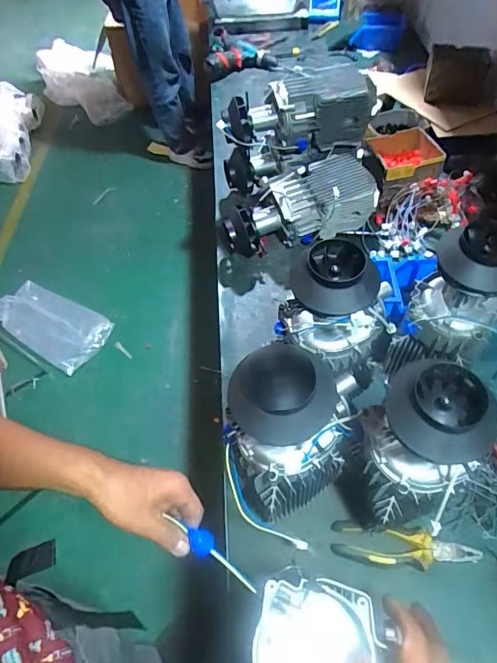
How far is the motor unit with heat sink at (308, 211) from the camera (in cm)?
94.4
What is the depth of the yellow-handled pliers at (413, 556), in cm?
62.6
